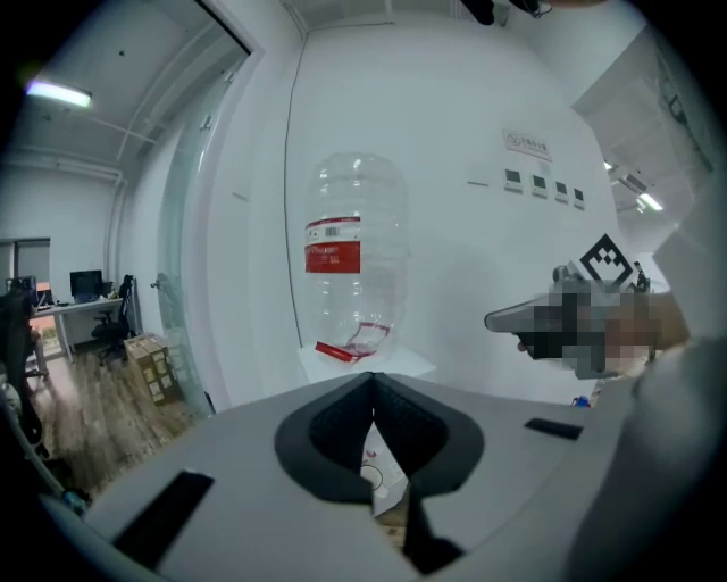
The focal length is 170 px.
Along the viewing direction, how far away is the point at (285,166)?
62.7 cm.

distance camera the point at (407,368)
39.2 cm.

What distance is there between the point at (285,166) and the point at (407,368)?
90.7 cm.

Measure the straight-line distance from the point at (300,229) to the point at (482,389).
101.5 cm.

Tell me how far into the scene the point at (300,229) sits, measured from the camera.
64.7 cm.

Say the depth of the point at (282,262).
67.5 cm.

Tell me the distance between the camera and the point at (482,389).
58.7 cm.

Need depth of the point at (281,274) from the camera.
68.1 cm.

